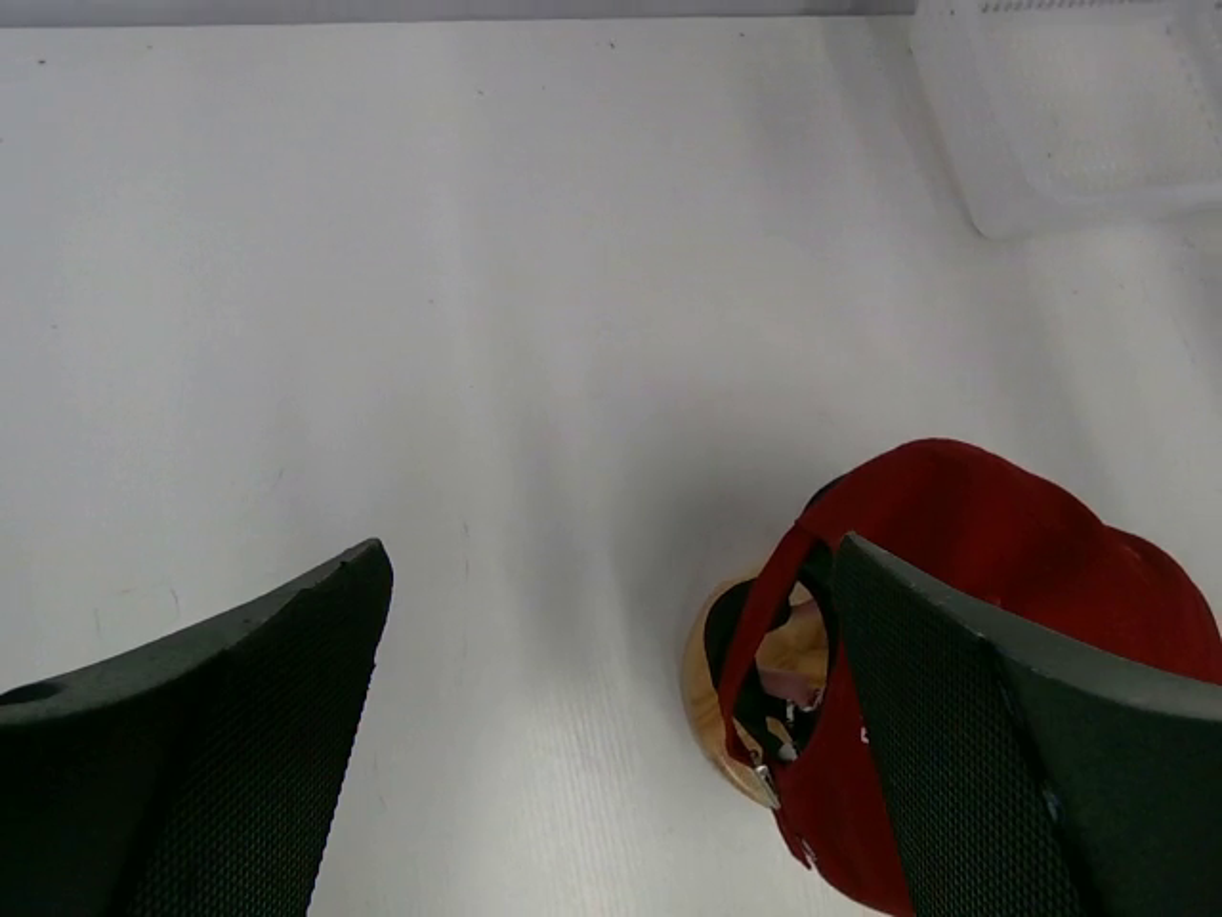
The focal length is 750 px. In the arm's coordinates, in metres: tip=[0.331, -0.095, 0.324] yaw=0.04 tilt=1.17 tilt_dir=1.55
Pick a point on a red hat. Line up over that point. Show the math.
Red hat: pixel (986, 526)
Where the gripper would land: (541, 638)
Error right in the picture ≈ 0.134 m
Error up in the picture ≈ 0.024 m
Picture right, in the arm's axes = (cos(yaw), sin(yaw)) = (cos(0.04), sin(0.04)) = (0.999, 0.040)
Picture up, in the arm's axes = (-sin(yaw), cos(yaw)) = (-0.040, 0.999)
Move = error right × picture right + error up × picture up = 0.134 × (0.999, 0.040) + 0.024 × (-0.040, 0.999) = (0.133, 0.029) m
Goal = tip + move = (0.331, -0.095) + (0.133, 0.029) = (0.464, -0.066) m
Length of the move = √(0.133² + 0.029²) = 0.136 m
Lined up already (within 0.02 m)? 0.136 ≥ 0.02, so no
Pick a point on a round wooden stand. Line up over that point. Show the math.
Round wooden stand: pixel (795, 648)
Where the gripper would land: (541, 638)
Error right in the picture ≈ 0.093 m
Error up in the picture ≈ -0.012 m
Picture right, in the arm's axes = (cos(yaw), sin(yaw)) = (cos(0.04), sin(0.04)) = (0.999, 0.040)
Picture up, in the arm's axes = (-sin(yaw), cos(yaw)) = (-0.040, 0.999)
Move = error right × picture right + error up × picture up = 0.093 × (0.999, 0.040) + (-0.012) × (-0.040, 0.999) = (0.093, -0.008) m
Goal = tip + move = (0.331, -0.095) + (0.093, -0.008) = (0.424, -0.103) m
Length of the move = √(0.093² + (-0.008)²) = 0.093 m
Lined up already (within 0.02 m)? 0.093 ≥ 0.02, so no
